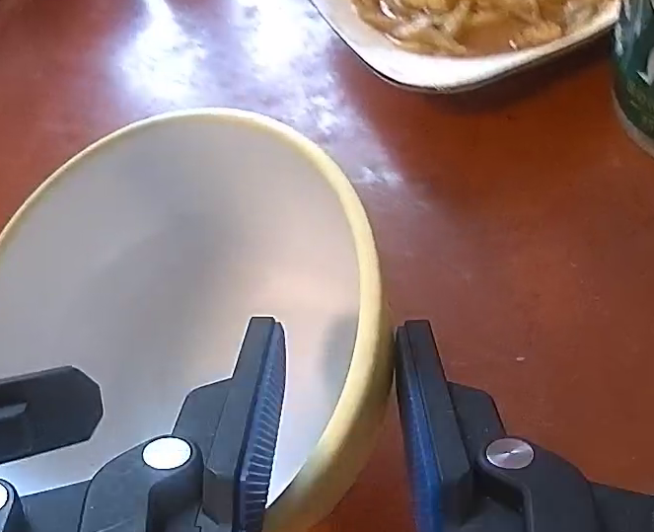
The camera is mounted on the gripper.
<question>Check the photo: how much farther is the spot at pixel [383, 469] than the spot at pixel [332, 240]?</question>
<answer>~0.030 meters</answer>
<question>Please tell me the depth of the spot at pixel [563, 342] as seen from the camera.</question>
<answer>~0.175 meters</answer>
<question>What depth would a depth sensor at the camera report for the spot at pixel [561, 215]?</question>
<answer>~0.197 meters</answer>
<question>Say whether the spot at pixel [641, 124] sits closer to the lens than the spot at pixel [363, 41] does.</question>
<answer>yes</answer>
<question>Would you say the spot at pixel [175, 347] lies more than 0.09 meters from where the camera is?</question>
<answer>yes</answer>
